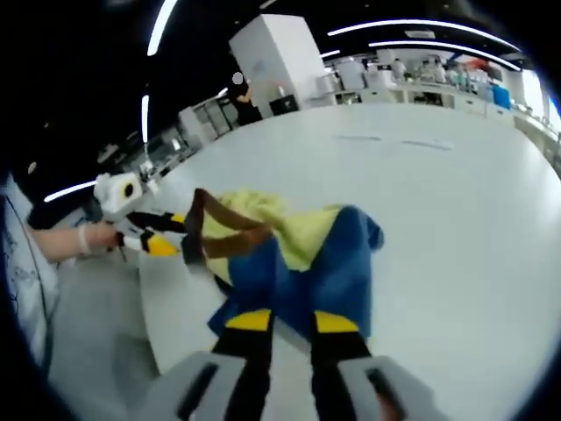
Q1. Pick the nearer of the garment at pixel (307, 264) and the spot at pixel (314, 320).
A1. The spot at pixel (314, 320).

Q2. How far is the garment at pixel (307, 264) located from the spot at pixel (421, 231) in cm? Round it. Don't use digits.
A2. Twelve centimetres.

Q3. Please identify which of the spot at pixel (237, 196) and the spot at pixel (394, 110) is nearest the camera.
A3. The spot at pixel (237, 196).

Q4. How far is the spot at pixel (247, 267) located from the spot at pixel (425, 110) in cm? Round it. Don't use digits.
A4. Eighty centimetres.

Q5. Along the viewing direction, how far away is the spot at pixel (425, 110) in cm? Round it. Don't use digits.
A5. Forty-six centimetres.

